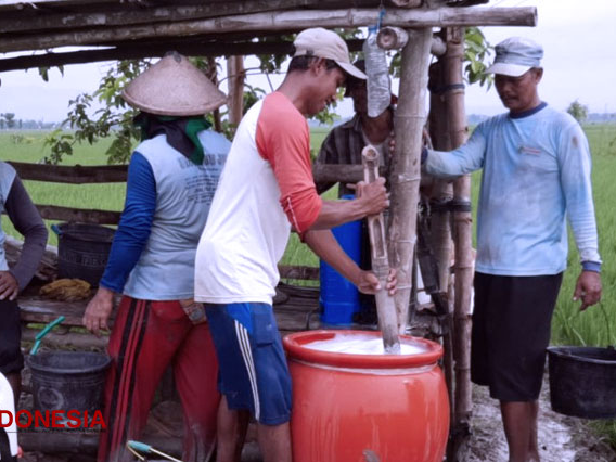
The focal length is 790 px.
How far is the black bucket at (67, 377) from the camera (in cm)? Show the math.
Edge pixels: (25, 363), (109, 363)
True span ≈ 37.9 cm
Apparent span = 109 − 25 = 84 px
Distance = focal length × true span ÷ apparent span = 790 × 37.9 ÷ 84 = 356.4 cm
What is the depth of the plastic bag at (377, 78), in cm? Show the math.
Edge pixels: (372, 28), (377, 117)
True span ≈ 35.5 cm
Apparent span = √((377 − 372)² + (117 − 28)²) = 89 px
Distance = focal length × true span ÷ apparent span = 790 × 35.5 ÷ 89 = 315.1 cm
